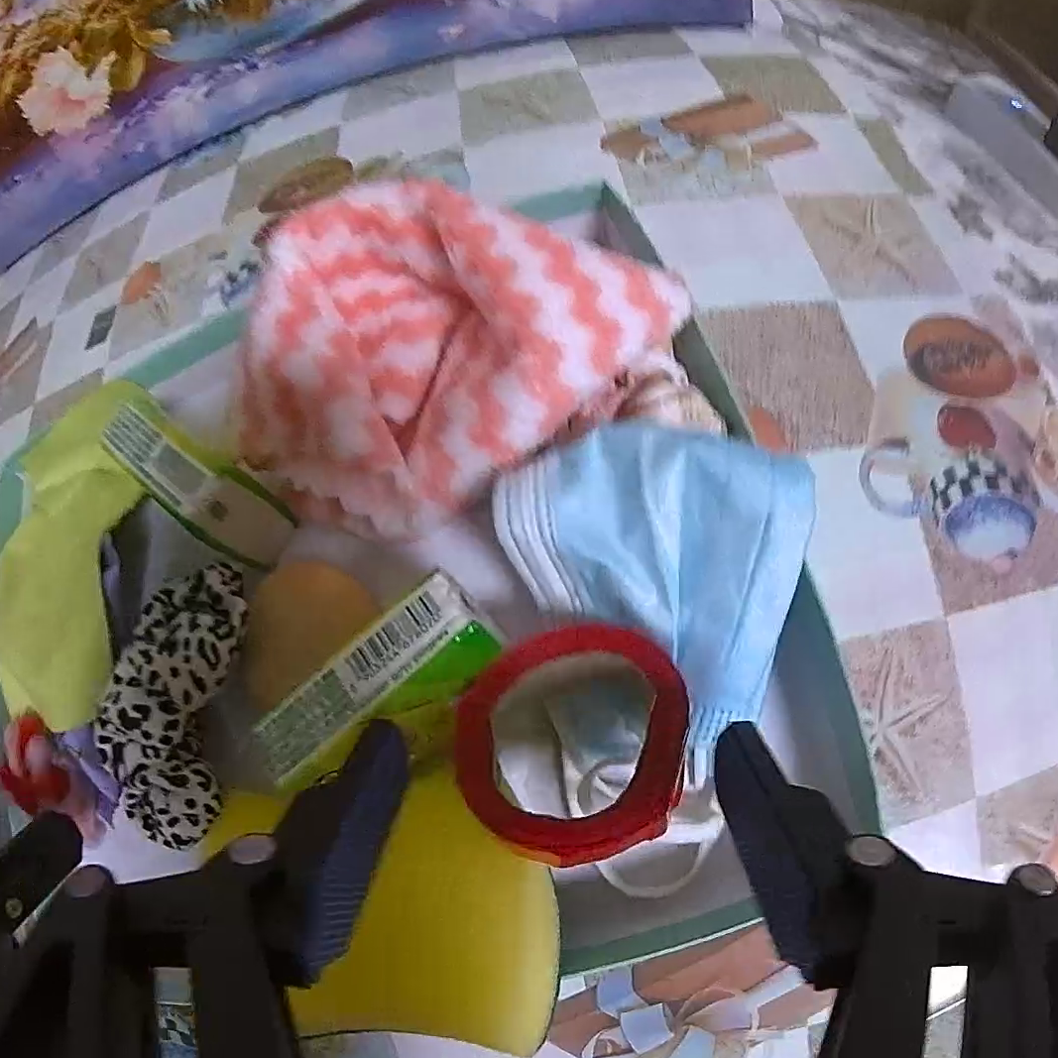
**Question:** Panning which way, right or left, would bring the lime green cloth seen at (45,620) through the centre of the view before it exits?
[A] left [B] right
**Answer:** [A]

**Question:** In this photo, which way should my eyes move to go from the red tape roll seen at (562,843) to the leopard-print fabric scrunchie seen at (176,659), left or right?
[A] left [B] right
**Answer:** [A]

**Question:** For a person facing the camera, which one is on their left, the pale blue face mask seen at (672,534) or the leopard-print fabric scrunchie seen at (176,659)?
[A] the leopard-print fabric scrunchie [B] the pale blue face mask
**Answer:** [B]

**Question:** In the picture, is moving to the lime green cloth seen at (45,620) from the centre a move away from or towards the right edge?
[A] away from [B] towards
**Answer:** [A]

